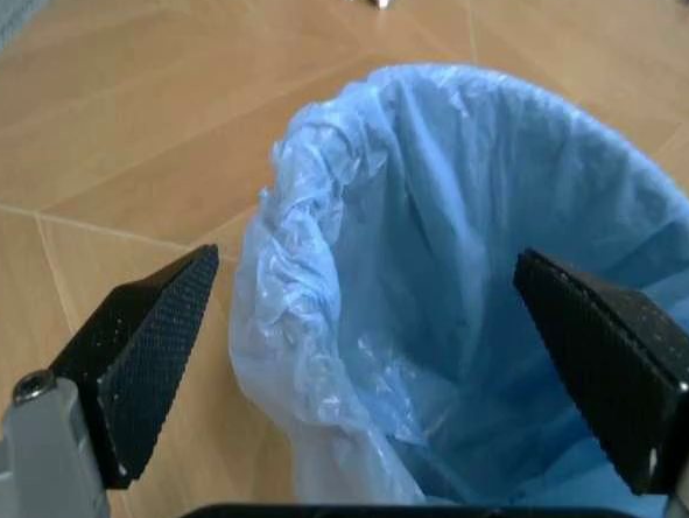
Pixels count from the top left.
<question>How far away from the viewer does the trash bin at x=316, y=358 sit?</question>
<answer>Around 15.7 centimeters.</answer>
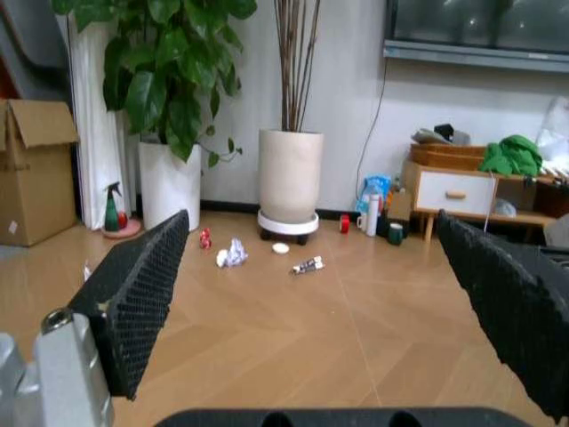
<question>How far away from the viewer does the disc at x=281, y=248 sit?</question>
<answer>Around 163.5 centimeters.</answer>
